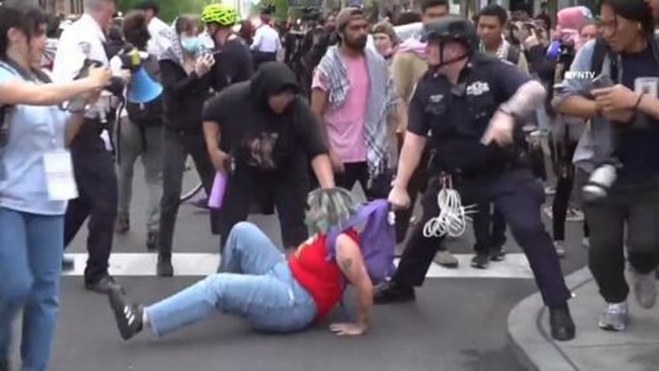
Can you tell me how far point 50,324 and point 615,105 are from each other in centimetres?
281

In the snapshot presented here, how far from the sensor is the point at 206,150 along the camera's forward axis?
8516mm

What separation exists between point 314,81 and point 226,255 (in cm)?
195

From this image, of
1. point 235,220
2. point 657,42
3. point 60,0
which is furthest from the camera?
point 60,0

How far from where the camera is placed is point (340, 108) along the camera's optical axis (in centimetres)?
852

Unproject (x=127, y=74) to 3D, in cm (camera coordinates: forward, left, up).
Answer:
(581, 97, 53)

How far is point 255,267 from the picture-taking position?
688cm

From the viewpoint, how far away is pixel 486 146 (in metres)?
6.57

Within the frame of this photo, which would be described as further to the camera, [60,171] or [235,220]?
[235,220]

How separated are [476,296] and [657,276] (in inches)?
46.5

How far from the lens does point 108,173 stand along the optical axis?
24.7ft

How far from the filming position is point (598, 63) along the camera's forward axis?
246 inches

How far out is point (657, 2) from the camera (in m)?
6.22

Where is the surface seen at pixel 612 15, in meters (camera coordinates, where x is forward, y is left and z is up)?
(6.10, -1.43, 0.86)

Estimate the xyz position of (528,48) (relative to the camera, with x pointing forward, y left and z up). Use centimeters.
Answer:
(1170, -192, 132)

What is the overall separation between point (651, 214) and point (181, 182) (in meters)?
3.68

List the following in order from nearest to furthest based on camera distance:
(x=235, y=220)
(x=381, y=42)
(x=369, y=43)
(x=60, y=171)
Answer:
(x=60, y=171)
(x=235, y=220)
(x=369, y=43)
(x=381, y=42)

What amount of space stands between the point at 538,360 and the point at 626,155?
3.76ft

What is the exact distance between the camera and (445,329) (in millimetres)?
6957

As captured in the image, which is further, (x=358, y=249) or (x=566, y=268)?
(x=566, y=268)

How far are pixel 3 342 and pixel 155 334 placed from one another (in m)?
1.17

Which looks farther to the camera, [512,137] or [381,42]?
[381,42]

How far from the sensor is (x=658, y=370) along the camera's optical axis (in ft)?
19.1
